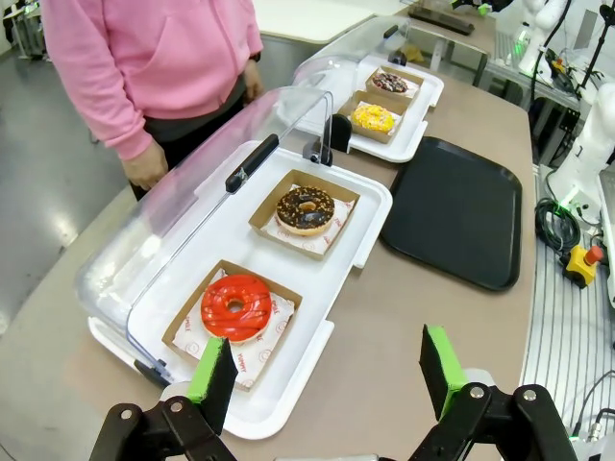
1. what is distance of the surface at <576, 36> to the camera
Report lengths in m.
I'd estimate 1.382 m.
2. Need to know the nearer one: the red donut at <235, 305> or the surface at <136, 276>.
It looks like the surface at <136, 276> is nearer.
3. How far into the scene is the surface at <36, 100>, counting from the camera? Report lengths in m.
I'd estimate 2.389 m.
